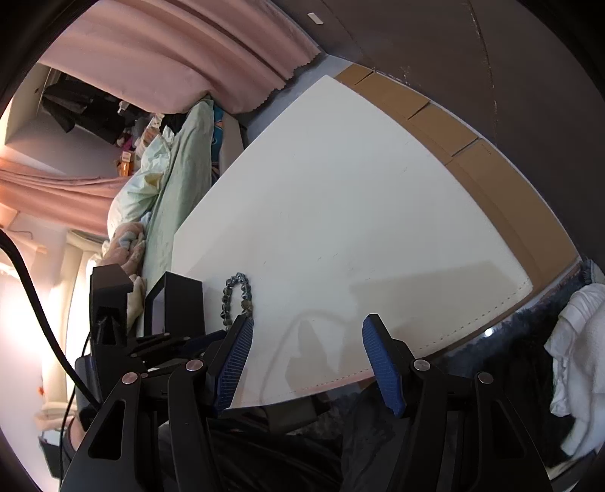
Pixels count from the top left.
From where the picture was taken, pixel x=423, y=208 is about 13.9 centimeters away.
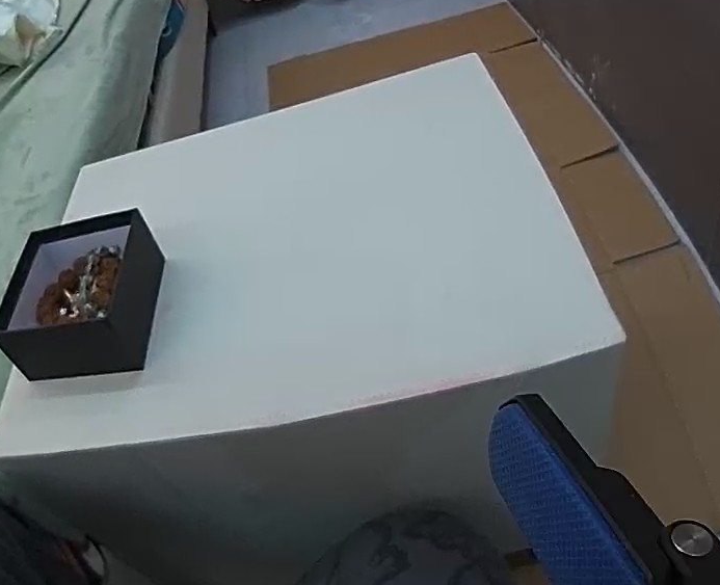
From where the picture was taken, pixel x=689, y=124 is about 82.7 centimeters away.
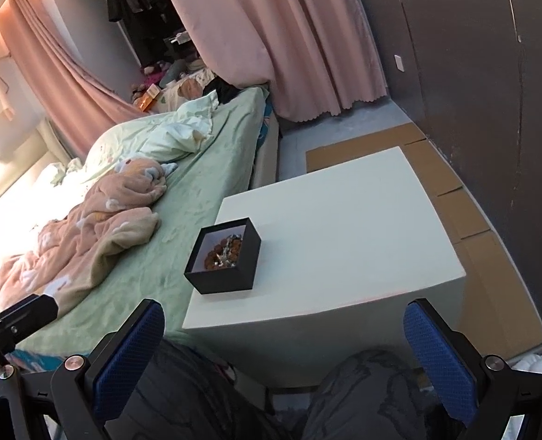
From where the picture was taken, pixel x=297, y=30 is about 146.3 centimeters away.
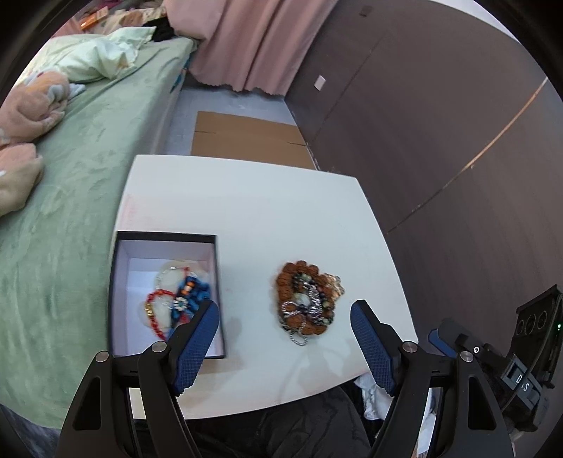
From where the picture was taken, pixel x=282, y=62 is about 111.9 centimeters away.
